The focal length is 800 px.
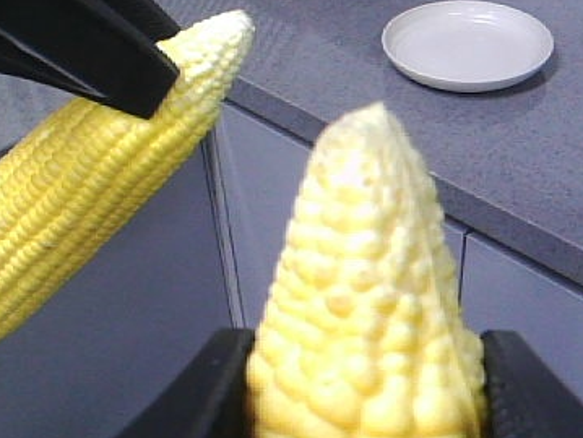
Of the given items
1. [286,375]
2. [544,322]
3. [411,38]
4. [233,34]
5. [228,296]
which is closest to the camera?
[286,375]

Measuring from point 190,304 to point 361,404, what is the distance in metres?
1.13

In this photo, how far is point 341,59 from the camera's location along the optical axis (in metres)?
0.98

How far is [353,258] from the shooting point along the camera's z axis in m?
0.10

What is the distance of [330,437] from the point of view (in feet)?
0.33

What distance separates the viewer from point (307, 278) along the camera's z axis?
0.11m

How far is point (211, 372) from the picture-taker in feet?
0.34

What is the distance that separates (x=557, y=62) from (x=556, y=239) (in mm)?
318

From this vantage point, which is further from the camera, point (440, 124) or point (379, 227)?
point (440, 124)

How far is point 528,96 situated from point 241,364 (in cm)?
84.8

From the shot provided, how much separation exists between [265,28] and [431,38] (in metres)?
0.22

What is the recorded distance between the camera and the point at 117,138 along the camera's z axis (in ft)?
0.99

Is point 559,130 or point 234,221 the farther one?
point 234,221

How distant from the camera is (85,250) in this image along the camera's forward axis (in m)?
0.33

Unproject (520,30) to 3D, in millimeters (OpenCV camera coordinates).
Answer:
(285, -236, 979)

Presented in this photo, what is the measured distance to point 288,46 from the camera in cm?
101.5

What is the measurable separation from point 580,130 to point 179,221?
54.8cm

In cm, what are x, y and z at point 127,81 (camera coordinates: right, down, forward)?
(-5.6, -4.7, 28.3)

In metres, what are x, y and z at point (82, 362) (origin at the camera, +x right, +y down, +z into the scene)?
(-0.266, 0.184, 1.084)

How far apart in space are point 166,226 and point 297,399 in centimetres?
101.8

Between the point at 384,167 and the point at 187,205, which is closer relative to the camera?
the point at 384,167

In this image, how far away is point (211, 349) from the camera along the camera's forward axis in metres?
0.11

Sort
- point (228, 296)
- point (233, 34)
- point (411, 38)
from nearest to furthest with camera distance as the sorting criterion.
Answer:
1. point (233, 34)
2. point (411, 38)
3. point (228, 296)
